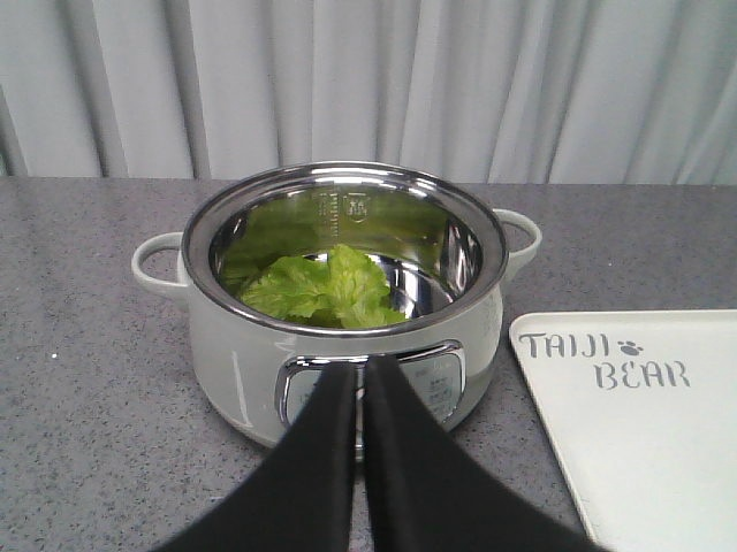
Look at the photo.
Input: Can you measure the steel-lined pot at <236, 357> to the vegetables at <327, 289>?
Output: 133 mm.
Input: How far does the camera sit from the point at <478, 101>?
Output: 748 mm.
Input: Is it the vegetables at <327, 289> or the point at <120, 159> that's closer to the camera?
Output: The vegetables at <327, 289>.
Input: For this image, determine the depth of the steel-lined pot at <236, 357>.
Output: 359 mm.
Input: how far away is the point at <302, 199> from the camera in this shot
Output: 506 mm.
